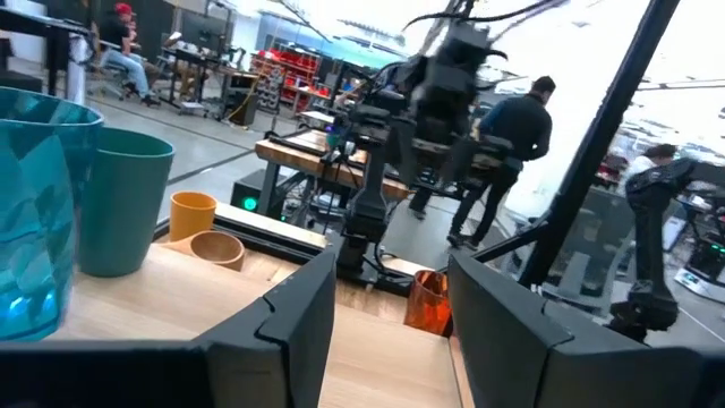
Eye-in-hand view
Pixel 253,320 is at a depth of 0.065 meters.
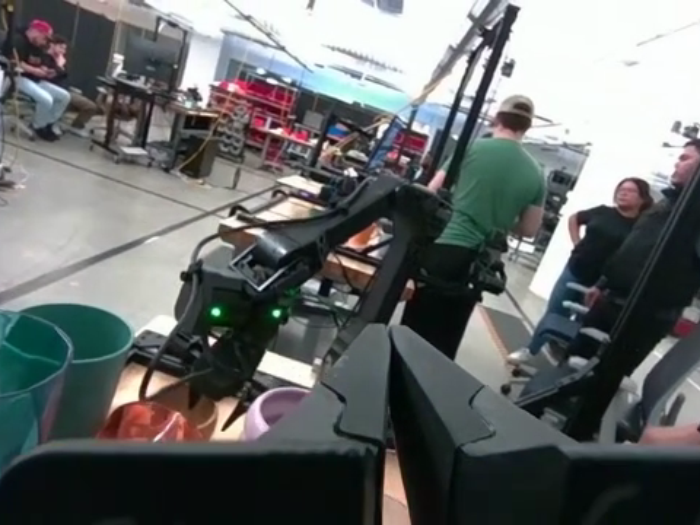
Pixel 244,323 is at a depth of 0.624 meters.
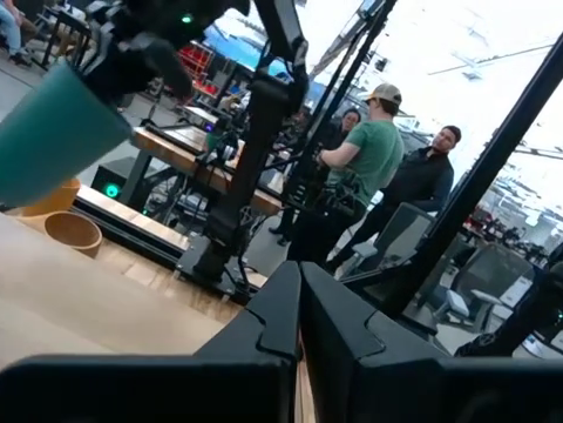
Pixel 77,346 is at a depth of 0.282 meters.
